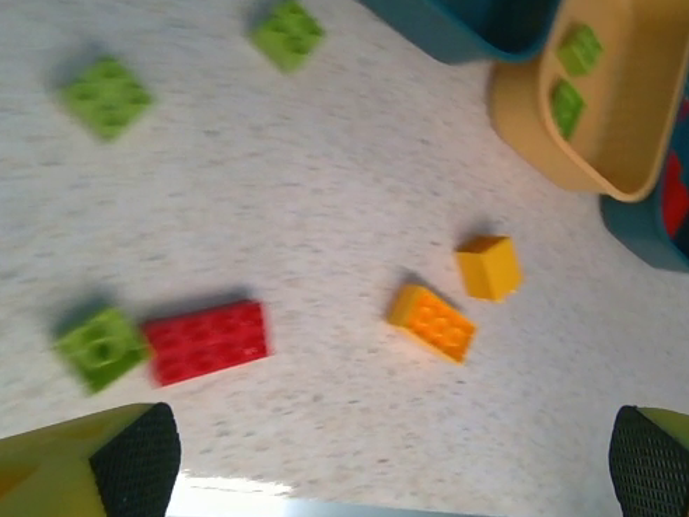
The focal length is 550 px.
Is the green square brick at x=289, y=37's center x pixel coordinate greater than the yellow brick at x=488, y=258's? no
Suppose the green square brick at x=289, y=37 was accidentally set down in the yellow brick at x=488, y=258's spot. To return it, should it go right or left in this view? left
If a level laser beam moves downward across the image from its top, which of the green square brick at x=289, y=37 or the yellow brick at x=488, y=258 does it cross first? the green square brick
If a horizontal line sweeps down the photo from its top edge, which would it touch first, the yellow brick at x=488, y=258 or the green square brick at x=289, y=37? the green square brick
